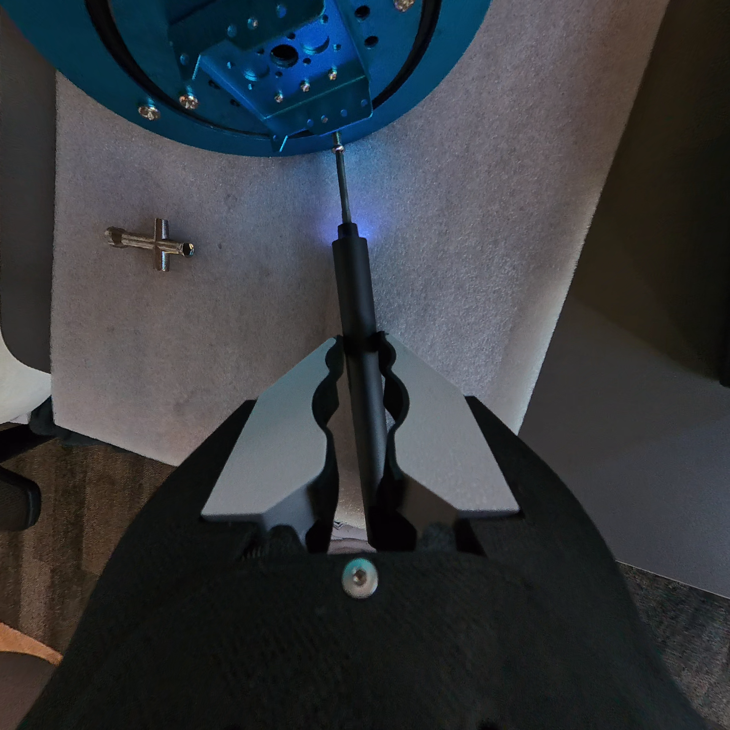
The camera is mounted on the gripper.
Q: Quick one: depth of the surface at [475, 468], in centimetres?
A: The camera is 7.3 cm from the surface at [475, 468].
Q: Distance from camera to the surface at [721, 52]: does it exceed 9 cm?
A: yes
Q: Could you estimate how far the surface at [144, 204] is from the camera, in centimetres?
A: 16.7 cm from the camera.
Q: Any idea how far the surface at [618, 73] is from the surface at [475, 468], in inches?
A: 6.6 in
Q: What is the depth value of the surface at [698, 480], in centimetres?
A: 14.3 cm, roughly.
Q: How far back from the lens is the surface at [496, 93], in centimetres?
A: 13.0 cm.
